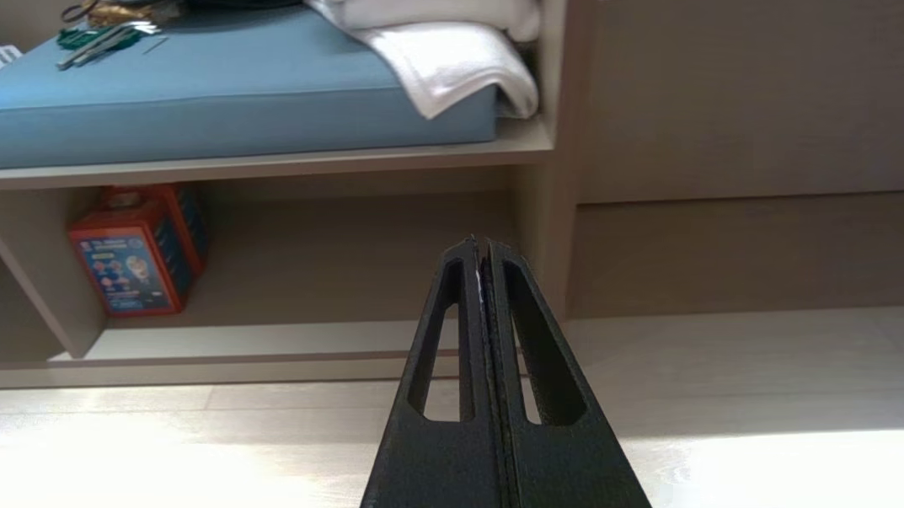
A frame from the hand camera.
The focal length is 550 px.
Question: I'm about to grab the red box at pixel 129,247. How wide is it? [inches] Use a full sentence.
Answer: Edge to edge, the red box at pixel 129,247 spans 6 in.

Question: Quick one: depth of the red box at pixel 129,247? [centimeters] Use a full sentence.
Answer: The red box at pixel 129,247 is at a depth of 91 cm.

